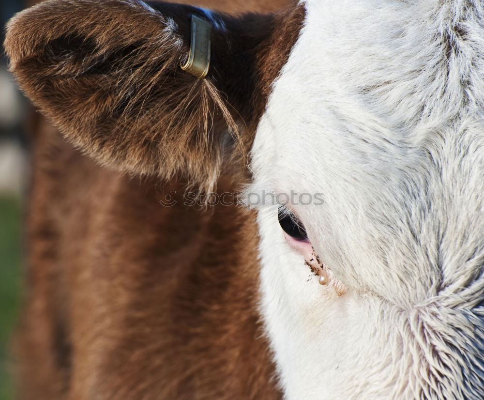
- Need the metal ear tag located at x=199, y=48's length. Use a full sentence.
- The object referred to as the metal ear tag located at x=199, y=48 is roughly 2.9 cm long.
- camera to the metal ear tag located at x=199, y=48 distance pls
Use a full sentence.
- Measured from the camera, the metal ear tag located at x=199, y=48 is 47.2 cm away.
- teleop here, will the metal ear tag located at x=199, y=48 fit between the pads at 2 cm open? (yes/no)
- yes
